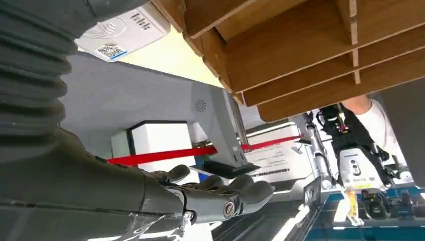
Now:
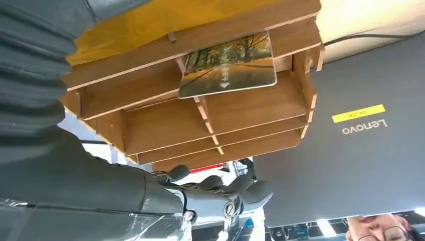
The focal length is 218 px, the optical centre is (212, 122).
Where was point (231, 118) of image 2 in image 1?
[386, 16]
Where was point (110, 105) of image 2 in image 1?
[221, 9]
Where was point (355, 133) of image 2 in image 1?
out of view
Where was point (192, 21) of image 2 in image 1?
out of view
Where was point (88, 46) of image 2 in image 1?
out of view
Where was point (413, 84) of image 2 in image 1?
out of view
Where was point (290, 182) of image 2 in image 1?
out of view
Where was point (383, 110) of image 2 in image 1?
out of view
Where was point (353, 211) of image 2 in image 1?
out of view
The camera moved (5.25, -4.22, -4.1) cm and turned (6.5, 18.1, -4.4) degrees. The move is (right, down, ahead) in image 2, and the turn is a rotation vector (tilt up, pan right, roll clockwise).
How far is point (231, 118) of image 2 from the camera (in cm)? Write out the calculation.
Match in image 1: (386, 16)
Lens distortion: small
With the camera's turn undone = (386, 16) rotated by (-6.5, -18.1, 4.4) degrees = (294, 68)
Disparity in x = 294 - 231 = 63 px
Pixels from centre = 294 - 212 = 82 px
Depth = (focal length * move right - pixels from centre * move ahead) / disparity = (218 * 5.25 - 82 * (-4.1)) / 63 = (1144.5 - (-336.2)) / 63 = 1480.7 / 63 = 23.5 cm
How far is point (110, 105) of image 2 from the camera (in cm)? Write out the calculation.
Match in image 1: (221, 9)
Lens distortion: small
With the camera's turn undone = (221, 9) rotated by (-6.5, -18.1, 4.4) degrees = (160, 34)
Disparity in y = 34 - 105 = -71 px
Pixels from centre = 34 - 122 = -88 px
Depth = (focal length * move down - pixels from centre * move ahead) / disparity = (218 * (-4.22) - (-88) * (-4.1)) / (-71) = (-919.96 - 360.8) / (-71) = -1280.76 / (-71) = 18.0 cm
